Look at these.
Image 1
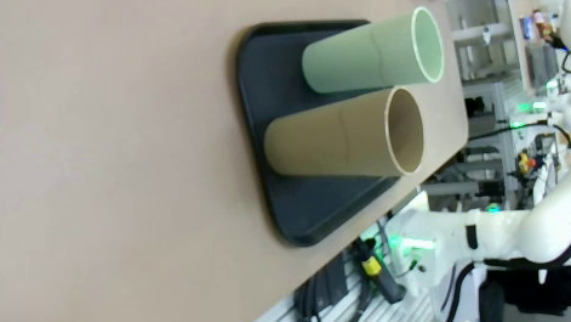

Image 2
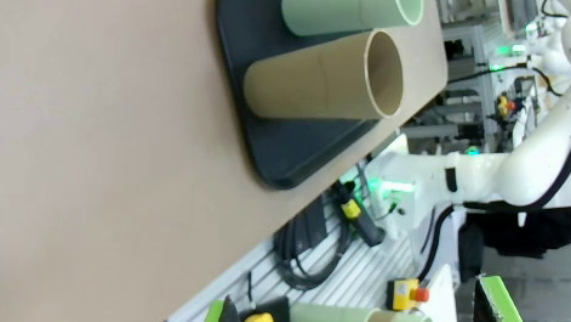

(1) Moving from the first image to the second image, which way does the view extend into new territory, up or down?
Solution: Down.
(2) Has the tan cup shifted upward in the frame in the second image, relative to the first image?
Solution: Yes.
